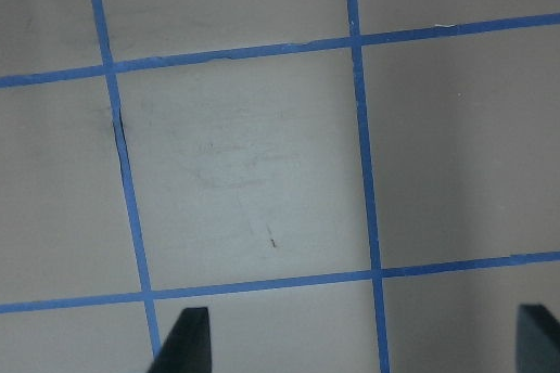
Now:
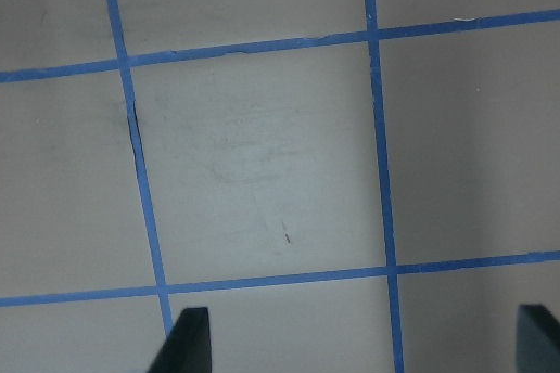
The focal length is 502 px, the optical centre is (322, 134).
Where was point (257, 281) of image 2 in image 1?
[243, 286]
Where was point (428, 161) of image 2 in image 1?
[411, 164]
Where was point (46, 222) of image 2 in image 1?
[30, 229]
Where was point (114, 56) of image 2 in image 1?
[100, 63]
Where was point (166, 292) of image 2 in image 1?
[152, 298]
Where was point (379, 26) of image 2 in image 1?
[361, 32]
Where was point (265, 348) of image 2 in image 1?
[251, 354]
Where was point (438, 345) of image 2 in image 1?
[424, 348]
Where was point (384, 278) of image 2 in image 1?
[369, 281]
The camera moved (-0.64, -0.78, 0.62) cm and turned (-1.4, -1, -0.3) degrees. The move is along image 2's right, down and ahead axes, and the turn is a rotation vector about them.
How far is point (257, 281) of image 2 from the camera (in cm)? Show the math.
Same point in image 1: (243, 286)
Lens distortion: small
With the camera's turn undone = (243, 286) rotated by (1.4, 1, 0.3) degrees = (252, 272)
Shift in y = 272 − 281 = -9 px, too small to triangulate
Depth ≈ 52.0 cm
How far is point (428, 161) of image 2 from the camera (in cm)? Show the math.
Same point in image 1: (411, 164)
Lens distortion: small
With the camera's turn undone = (411, 164) rotated by (1.4, 1, 0.3) degrees = (420, 152)
Shift in y = 152 − 161 = -9 px, too small to triangulate
Depth ≈ 49.3 cm
